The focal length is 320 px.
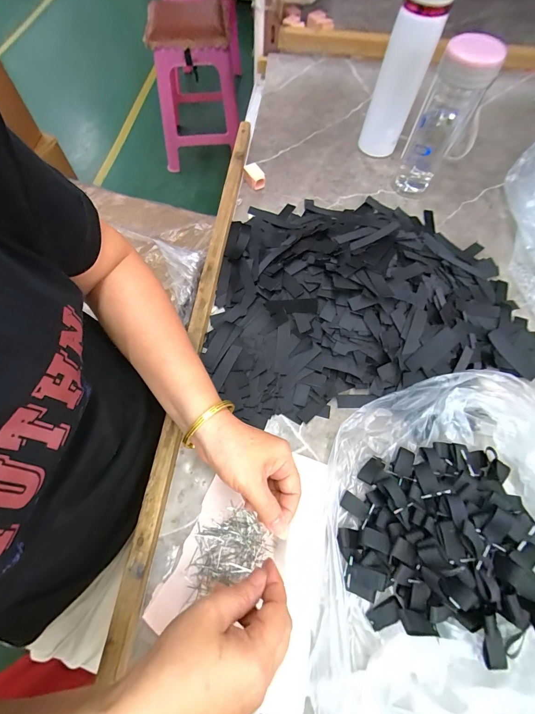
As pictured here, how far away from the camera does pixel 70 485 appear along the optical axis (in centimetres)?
26.1

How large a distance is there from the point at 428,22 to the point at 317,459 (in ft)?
1.947

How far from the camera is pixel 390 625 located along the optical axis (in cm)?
30.0

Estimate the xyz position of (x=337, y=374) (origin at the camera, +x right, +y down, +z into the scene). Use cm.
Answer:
(8.4, 2.1, 39.1)

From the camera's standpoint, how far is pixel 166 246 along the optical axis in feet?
2.281

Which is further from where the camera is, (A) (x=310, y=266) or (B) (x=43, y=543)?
(A) (x=310, y=266)

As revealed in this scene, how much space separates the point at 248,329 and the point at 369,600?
30.2 centimetres

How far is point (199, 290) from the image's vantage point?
0.410m

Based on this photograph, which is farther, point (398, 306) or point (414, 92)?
point (414, 92)

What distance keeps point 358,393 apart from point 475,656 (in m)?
0.245

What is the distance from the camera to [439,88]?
0.421 metres

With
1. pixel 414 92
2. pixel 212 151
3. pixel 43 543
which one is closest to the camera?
pixel 43 543

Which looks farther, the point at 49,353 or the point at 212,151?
the point at 212,151

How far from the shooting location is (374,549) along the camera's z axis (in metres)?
0.313

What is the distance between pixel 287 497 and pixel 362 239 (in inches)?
12.19

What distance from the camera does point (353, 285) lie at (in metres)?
0.362

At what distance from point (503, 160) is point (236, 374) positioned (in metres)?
0.635

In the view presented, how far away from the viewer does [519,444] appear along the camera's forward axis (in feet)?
1.135

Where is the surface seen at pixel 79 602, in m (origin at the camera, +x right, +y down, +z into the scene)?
(-0.204, 0.265, 0.347)

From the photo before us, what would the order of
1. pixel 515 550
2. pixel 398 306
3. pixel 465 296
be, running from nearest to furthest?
pixel 515 550, pixel 398 306, pixel 465 296

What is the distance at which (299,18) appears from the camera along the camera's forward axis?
69.2 cm

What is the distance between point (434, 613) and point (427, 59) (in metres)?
0.727

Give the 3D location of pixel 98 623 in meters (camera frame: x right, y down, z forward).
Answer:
(-0.180, 0.283, 0.343)
